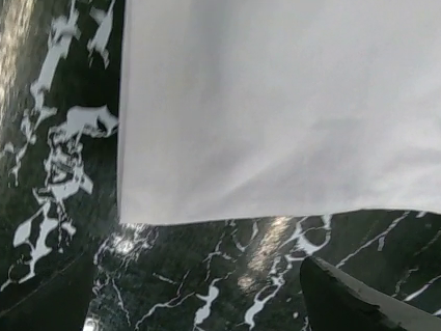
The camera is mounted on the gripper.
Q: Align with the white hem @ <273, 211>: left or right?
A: It's right for the white hem @ <273, 211>.
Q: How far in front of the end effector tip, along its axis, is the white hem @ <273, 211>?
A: Around 0.069 meters forward.
